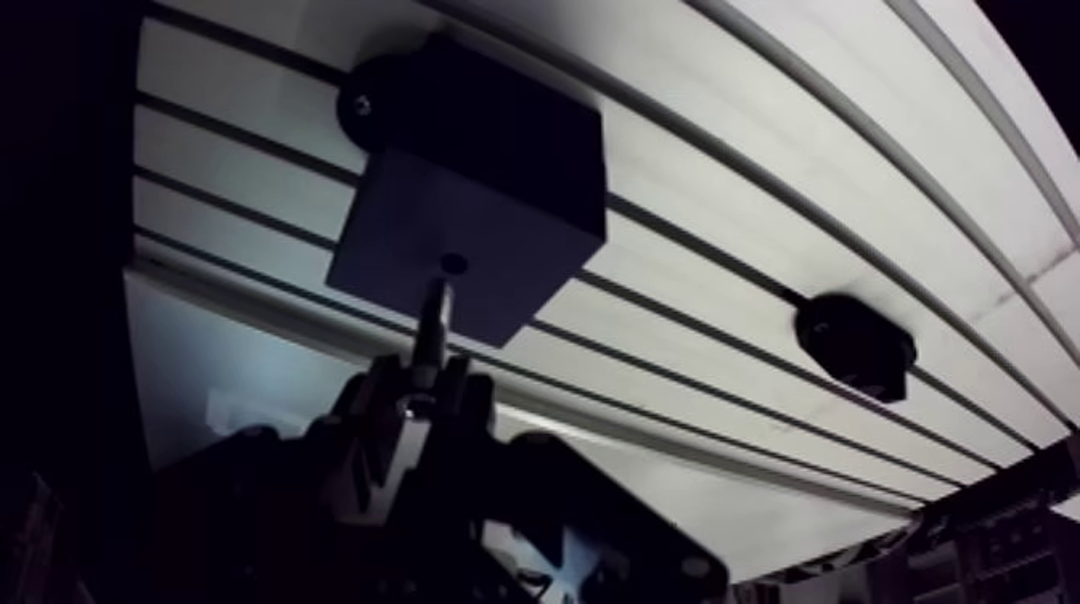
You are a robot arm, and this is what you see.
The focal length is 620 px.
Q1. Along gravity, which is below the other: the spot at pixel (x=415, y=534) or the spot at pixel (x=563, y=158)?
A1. spot at pixel (x=563, y=158)

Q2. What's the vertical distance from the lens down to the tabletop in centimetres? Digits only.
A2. 20.6

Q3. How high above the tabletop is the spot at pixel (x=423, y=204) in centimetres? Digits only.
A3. 7.1

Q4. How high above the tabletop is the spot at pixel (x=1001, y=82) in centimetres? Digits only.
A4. 0.0

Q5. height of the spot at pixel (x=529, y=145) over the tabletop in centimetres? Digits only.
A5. 4.2

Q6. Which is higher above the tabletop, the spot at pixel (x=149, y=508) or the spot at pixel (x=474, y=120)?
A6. spot at pixel (x=149, y=508)

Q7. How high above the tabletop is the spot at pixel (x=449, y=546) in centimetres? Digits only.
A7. 18.0

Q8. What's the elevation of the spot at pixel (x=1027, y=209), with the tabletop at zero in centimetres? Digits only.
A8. 0.0

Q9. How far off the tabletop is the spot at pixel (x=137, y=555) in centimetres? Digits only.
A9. 19.2

